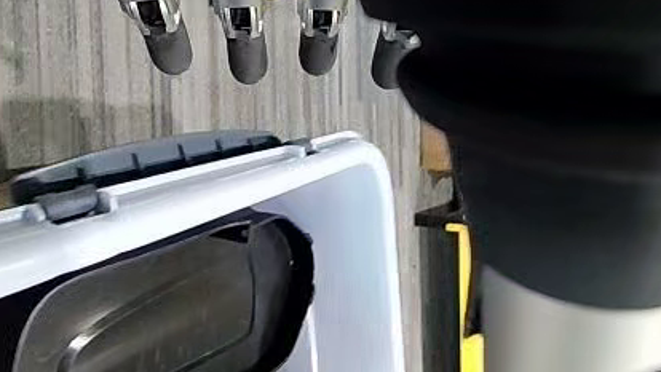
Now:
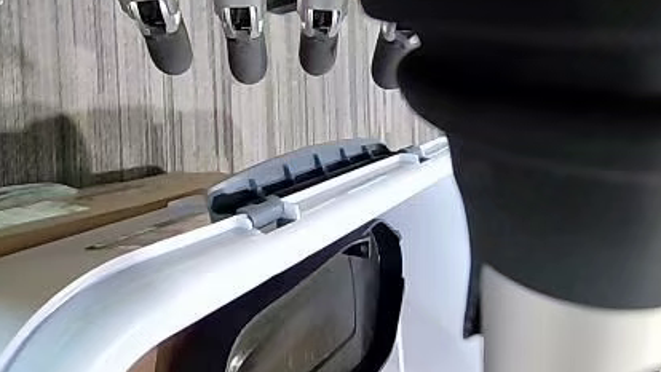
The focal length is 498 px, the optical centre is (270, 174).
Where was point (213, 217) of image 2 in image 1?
[6, 208]
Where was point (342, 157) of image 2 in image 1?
[217, 148]
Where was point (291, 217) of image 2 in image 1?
[104, 209]
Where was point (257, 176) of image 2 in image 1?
[91, 164]
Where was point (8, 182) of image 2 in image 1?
out of view
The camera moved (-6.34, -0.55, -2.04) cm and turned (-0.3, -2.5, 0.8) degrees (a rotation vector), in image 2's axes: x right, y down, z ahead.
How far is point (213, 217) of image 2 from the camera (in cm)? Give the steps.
Match in image 1: (6, 208)
Lens distortion: small
Without the rotation = (6, 208) rotated by (0.3, 2.5, -0.8) degrees = (34, 208)
Parallax in x = 34 - 213 = -179 px
Pixels from centre = 34 - 270 = -236 px
Depth = (focal length * move right - pixels from centre * move ahead) / parallax = (498 * (-6.34) - (-236) * (-2.04)) / (-179) = (-3157.32 - 481.44) / (-179) = -3638.76 / (-179) = 20.3 cm
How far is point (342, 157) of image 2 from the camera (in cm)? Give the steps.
Match in image 1: (217, 148)
Lens distortion: small
Without the rotation = (217, 148) rotated by (0.3, 2.5, -0.8) degrees = (239, 146)
Parallax in x = 239 - 342 = -103 px
Pixels from centre = 239 - 270 = -31 px
Depth = (focal length * move right - pixels from centre * move ahead) / parallax = (498 * (-6.34) - (-31) * (-2.04)) / (-103) = (-3157.32 - 63.24) / (-103) = -3220.56 / (-103) = 31.3 cm
